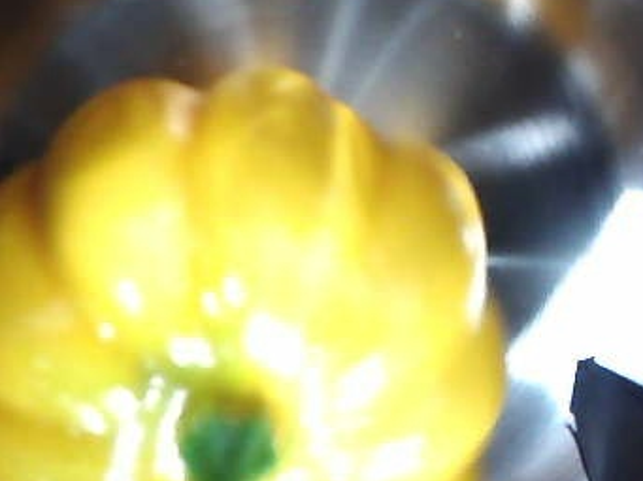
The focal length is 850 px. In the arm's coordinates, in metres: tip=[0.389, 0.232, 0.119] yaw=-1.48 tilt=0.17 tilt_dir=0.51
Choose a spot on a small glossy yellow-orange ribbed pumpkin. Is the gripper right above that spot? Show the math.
Small glossy yellow-orange ribbed pumpkin: pixel (221, 357)
Spot straight below the gripper: (261, 388)
Gap right in the picture ~ -0.003 m
Gap up in the picture ~ 0.016 m
Picture right, in the arm's axes = (cos(yaw), sin(yaw)) = (cos(-1.48), sin(-1.48)) = (0.091, -0.996)
Picture up, in the arm's axes = (-sin(yaw), cos(yaw)) = (0.996, 0.091)
Move = gap right * picture right + gap up * picture up = -0.003 * (0.091, -0.996) + 0.016 * (0.996, 0.091) = (0.016, 0.004) m
Goal = tip + move = (0.389, 0.232) + (0.016, 0.004) = (0.405, 0.236) m
Length of the move = sqrt(0.016**2 + 0.004**2) = 0.016 m
Lined up (within 0.02 m)? 0.016 < 0.02, so yes
